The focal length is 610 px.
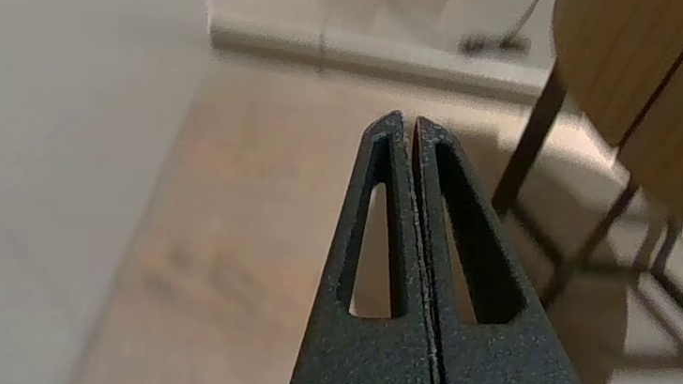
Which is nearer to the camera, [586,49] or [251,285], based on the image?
[586,49]

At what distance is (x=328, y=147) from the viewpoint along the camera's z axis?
3.544ft

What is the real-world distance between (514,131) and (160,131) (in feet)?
2.047

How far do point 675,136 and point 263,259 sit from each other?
0.679 metres

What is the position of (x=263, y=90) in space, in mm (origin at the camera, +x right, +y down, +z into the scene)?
(-151, -195, 1159)

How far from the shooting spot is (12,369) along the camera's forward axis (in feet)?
2.254

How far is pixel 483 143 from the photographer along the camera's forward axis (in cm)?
110.0

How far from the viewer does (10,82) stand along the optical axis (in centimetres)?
55.6

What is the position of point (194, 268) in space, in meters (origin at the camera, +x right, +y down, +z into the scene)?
(-0.226, 0.115, 0.951)

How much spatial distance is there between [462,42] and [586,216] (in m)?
0.358

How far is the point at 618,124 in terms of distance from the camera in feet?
1.420

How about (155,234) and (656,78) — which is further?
(155,234)

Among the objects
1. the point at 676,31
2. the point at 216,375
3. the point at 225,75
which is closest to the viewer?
the point at 676,31

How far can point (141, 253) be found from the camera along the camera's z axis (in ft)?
3.164

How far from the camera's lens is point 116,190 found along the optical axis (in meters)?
0.865

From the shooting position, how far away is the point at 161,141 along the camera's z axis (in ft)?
3.320

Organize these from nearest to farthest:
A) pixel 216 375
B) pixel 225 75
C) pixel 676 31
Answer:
pixel 676 31
pixel 216 375
pixel 225 75

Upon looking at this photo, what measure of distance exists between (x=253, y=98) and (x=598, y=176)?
2.096ft

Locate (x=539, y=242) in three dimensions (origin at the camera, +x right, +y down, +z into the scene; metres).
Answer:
(0.312, 0.079, 0.960)

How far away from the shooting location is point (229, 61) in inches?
47.41

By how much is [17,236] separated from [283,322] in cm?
39.7

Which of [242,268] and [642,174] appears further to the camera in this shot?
[242,268]

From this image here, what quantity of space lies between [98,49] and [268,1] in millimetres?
407
